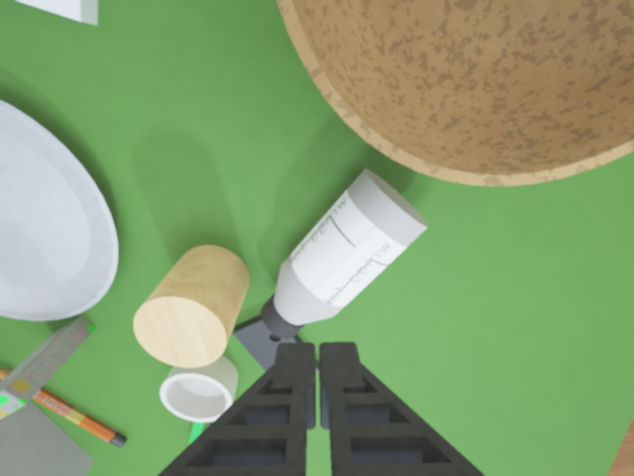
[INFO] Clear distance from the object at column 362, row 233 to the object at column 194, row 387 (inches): 3
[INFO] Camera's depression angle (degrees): 64
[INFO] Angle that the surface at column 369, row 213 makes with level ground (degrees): 32
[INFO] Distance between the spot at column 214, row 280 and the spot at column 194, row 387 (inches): 6
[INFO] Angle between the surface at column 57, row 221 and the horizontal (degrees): 0
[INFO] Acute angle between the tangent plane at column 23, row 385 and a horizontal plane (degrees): 90
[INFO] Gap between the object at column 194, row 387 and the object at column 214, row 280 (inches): 2
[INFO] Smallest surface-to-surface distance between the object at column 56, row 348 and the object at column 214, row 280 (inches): 4
